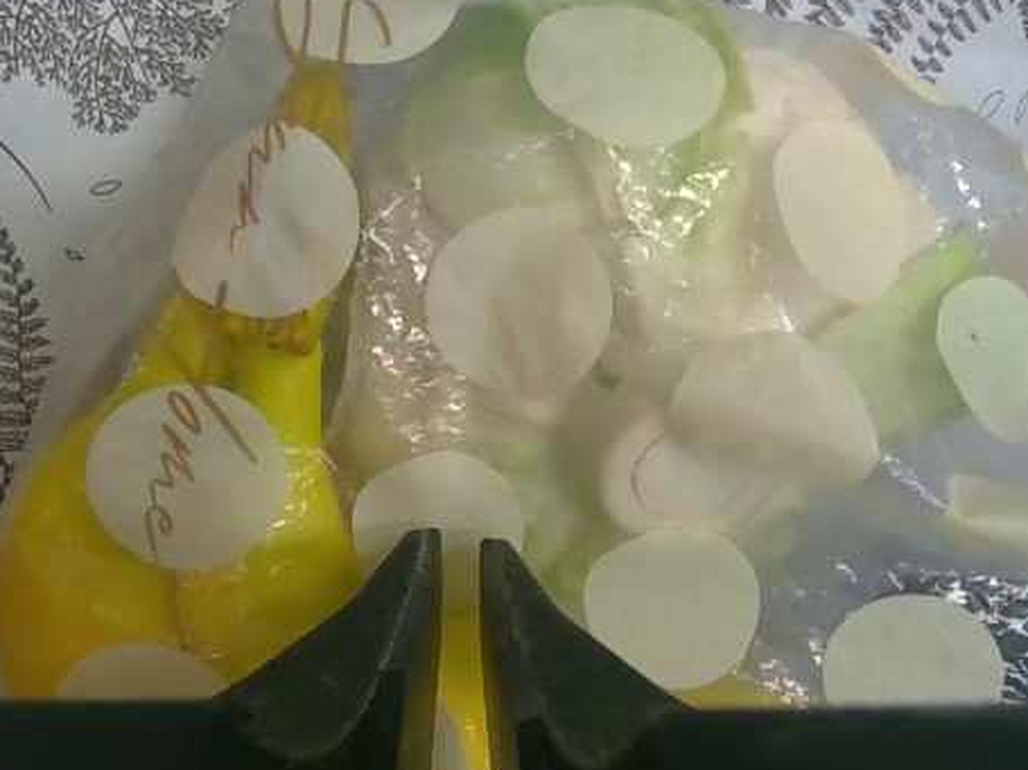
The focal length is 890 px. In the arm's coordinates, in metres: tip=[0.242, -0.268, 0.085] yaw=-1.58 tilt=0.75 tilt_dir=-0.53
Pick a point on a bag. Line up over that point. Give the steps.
Bag: pixel (561, 256)
Spot straight below the gripper: (457, 557)
Gap right in the picture ≈ 0.012 m
Gap up in the picture ≈ 0.049 m
Picture right, in the arm's axes = (cos(yaw), sin(yaw)) = (cos(-1.58), sin(-1.58)) = (-0.009, -1.000)
Picture up, in the arm's axes = (-sin(yaw), cos(yaw)) = (1.000, -0.009)
Move = gap right · picture right + gap up · picture up = 0.012 · (-0.009, -1.000) + 0.049 · (1.000, -0.009) = (0.049, -0.012) m
Target = tip + move = (0.242, -0.268) + (0.049, -0.012) = (0.291, -0.280) m
Distance to move = √(0.049² + (-0.012)²) = 0.050 m
Lined up to begin with (within 0.02 m)? 0.050 ≥ 0.02, so no
